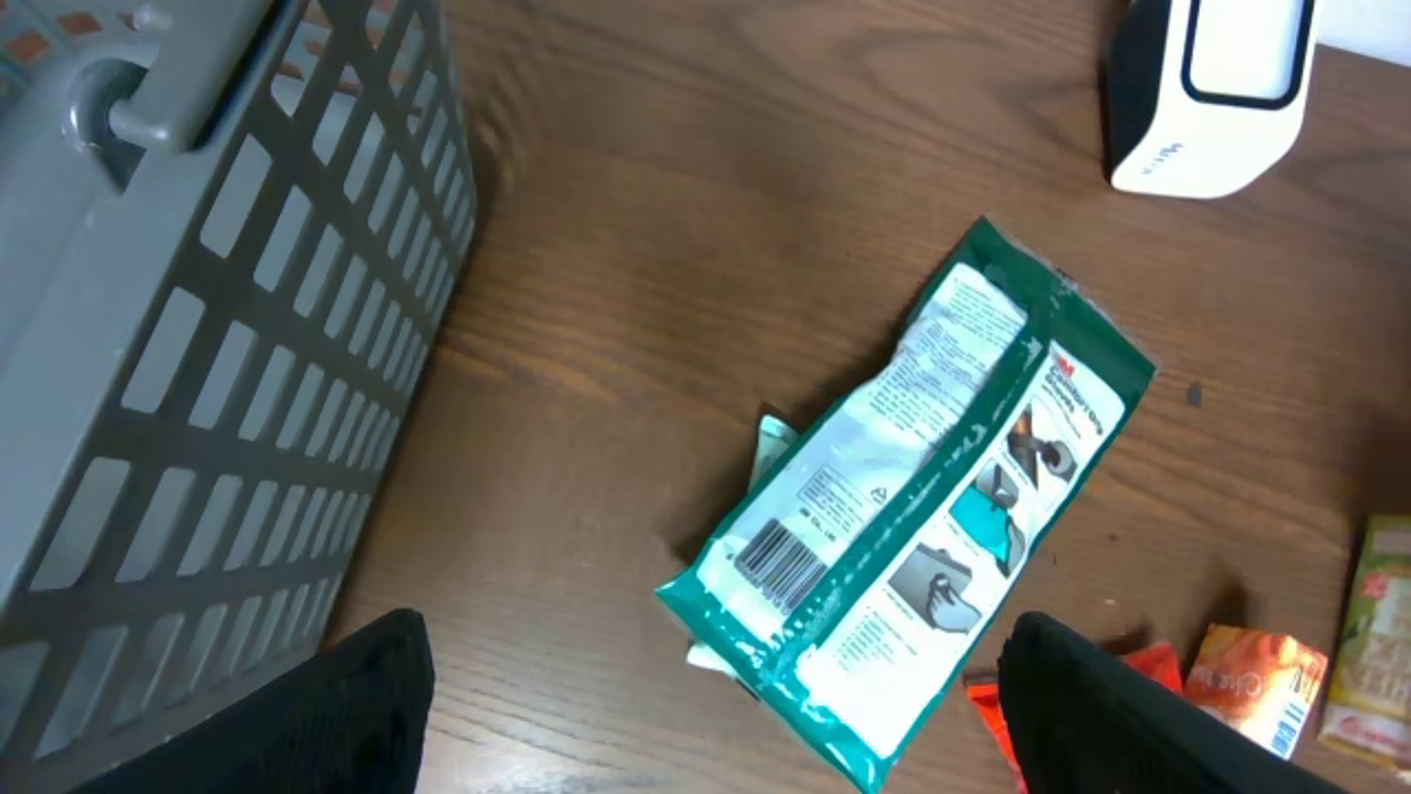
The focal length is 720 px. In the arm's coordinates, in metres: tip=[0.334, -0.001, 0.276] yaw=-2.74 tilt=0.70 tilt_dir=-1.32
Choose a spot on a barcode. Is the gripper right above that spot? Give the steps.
Barcode: at (777, 561)
Spot straight below the gripper: (638, 586)
Error right in the image ≈ 0.063 m
Error up in the image ≈ 0.013 m
Image right, in the arm's axes = (cos(yaw), sin(yaw)) = (cos(-2.74), sin(-2.74)) = (-0.920, -0.391)
Image up, in the arm's axes = (-sin(yaw), cos(yaw)) = (0.391, -0.920)
Move = error right * image right + error up * image up = 0.063 * (-0.920, -0.391) + 0.013 * (0.391, -0.920) = (-0.053, -0.037) m
Target = tip + move = (0.334, -0.001) + (-0.053, -0.037) = (0.281, -0.038) m
Length of the move = sqrt((-0.053)^2 + (-0.037)^2) = 0.065 m
Lined up (within 0.02 m)? 0.065 >= 0.02, so no
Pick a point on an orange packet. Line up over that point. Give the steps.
Orange packet: at (1257, 673)
Spot straight below the gripper: (638, 586)
Error right in the image ≈ 0.303 m
Error up in the image ≈ -0.041 m
Image right, in the arm's axes = (cos(yaw), sin(yaw)) = (cos(-2.74), sin(-2.74)) = (-0.920, -0.391)
Image up, in the arm's axes = (-sin(yaw), cos(yaw)) = (0.391, -0.920)
Move = error right * image right + error up * image up = 0.303 * (-0.920, -0.391) + (-0.041) * (0.391, -0.920) = (-0.295, -0.081) m
Target = tip + move = (0.334, -0.001) + (-0.295, -0.081) = (0.039, -0.082) m
Length of the move = sqrt((-0.295)^2 + (-0.081)^2) = 0.306 m
Lined up before moving (within 0.02 m)? 0.306 >= 0.02, so no
